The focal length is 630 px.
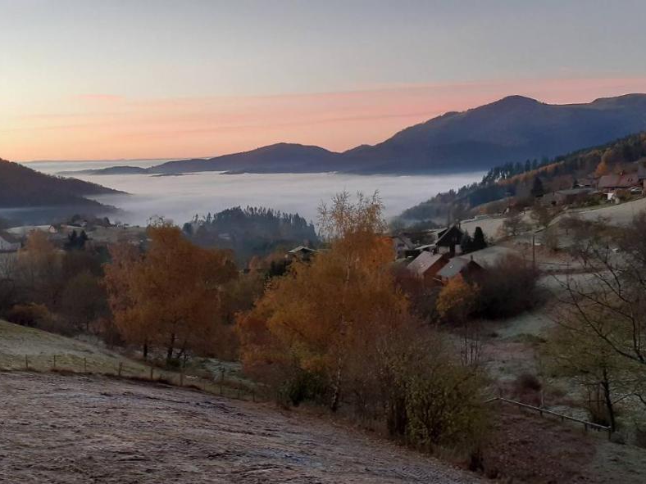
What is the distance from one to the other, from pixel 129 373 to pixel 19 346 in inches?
288

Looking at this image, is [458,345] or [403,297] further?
[458,345]

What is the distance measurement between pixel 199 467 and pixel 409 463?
239 inches

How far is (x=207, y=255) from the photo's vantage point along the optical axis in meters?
32.1

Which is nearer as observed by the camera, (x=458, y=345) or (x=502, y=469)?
(x=502, y=469)

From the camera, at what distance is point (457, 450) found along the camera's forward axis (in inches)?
685

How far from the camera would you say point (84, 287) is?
1933 inches

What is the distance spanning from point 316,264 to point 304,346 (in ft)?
10.9

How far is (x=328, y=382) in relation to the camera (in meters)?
22.5

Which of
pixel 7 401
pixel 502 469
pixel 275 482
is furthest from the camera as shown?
pixel 502 469

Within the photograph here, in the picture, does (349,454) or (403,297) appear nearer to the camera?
(349,454)

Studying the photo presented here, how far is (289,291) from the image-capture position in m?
23.8

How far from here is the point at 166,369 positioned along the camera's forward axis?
31.1 meters

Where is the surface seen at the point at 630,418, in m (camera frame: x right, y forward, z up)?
(13.64, 28.49, -7.84)

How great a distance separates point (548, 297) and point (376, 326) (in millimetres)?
40092

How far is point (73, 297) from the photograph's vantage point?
159 ft

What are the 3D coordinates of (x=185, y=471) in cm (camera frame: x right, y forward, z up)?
(-226, 1038, -377)

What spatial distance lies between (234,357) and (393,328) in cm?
2128

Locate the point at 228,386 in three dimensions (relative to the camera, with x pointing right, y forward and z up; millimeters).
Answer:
(-3847, 25659, -5857)

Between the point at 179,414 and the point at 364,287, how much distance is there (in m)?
9.31

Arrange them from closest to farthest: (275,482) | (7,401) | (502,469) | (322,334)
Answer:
(275,482)
(7,401)
(502,469)
(322,334)

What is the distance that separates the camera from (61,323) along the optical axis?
149 ft

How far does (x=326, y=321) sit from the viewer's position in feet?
73.8
